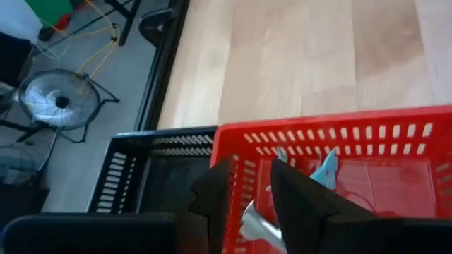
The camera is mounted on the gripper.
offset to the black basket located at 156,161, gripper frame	9.8 cm to the left / 7.6 cm down / 15.2 cm forward
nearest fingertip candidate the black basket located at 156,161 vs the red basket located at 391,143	the red basket
